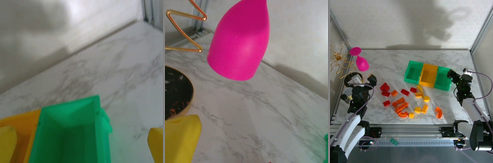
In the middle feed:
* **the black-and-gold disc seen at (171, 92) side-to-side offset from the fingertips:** 19 centimeters to the left
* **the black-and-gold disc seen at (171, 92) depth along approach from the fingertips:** 14 centimeters
